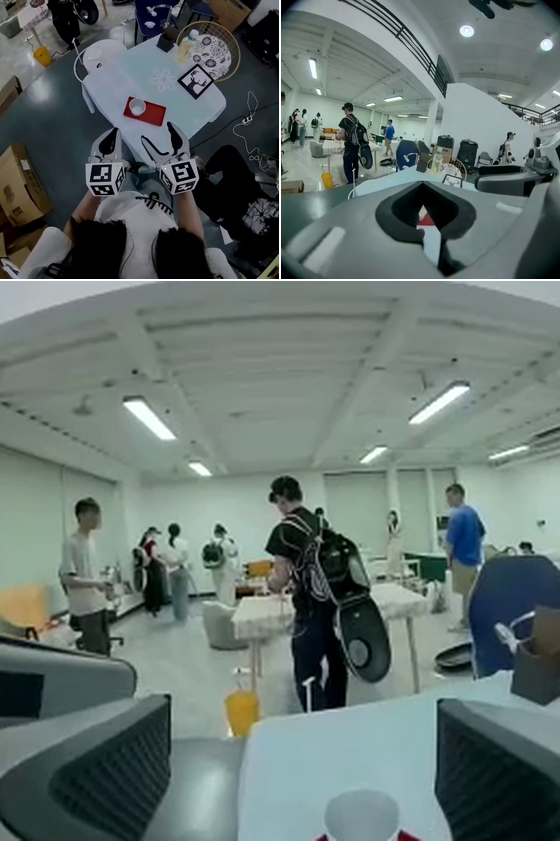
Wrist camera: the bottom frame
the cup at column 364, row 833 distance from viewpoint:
0.26 m.
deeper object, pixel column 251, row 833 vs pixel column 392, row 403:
Pixel column 392, row 403.
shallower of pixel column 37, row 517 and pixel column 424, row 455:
Pixel column 37, row 517.
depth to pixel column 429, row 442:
4.67 m.
